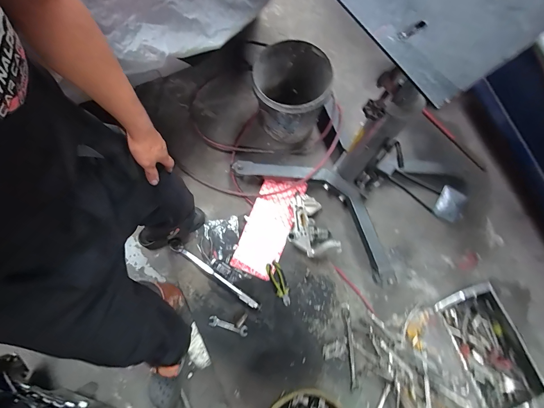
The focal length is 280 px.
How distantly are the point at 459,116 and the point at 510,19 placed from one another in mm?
913

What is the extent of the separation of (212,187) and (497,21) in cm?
106.1

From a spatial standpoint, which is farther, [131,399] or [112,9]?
[131,399]

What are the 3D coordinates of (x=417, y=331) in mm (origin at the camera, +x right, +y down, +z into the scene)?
(525, 460, 1027)

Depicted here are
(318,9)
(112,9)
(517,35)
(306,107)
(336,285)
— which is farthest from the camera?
(318,9)

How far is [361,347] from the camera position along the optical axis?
3.598ft

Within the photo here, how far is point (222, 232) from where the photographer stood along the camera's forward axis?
1.225 m

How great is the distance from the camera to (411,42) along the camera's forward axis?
456mm

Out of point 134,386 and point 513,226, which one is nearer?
point 134,386

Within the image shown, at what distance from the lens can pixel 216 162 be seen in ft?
4.336

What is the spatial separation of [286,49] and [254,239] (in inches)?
31.04

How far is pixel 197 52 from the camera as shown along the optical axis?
0.856 meters

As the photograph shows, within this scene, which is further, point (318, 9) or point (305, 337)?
point (318, 9)

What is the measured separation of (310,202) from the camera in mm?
1236

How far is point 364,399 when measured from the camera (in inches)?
42.21

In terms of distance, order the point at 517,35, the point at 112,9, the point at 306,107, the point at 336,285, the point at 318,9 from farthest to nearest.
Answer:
1. the point at 318,9
2. the point at 336,285
3. the point at 306,107
4. the point at 112,9
5. the point at 517,35

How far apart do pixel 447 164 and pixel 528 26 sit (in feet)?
2.506

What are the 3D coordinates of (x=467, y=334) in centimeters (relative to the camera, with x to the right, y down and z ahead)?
(72.7, 48.7, 106.0)

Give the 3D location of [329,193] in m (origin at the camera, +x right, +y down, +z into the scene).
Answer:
(0.256, -0.045, 1.265)

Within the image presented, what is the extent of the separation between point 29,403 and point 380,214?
141.3 centimetres

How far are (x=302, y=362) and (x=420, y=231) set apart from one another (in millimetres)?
736

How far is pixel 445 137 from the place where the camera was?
1327 mm

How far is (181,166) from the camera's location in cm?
130.2
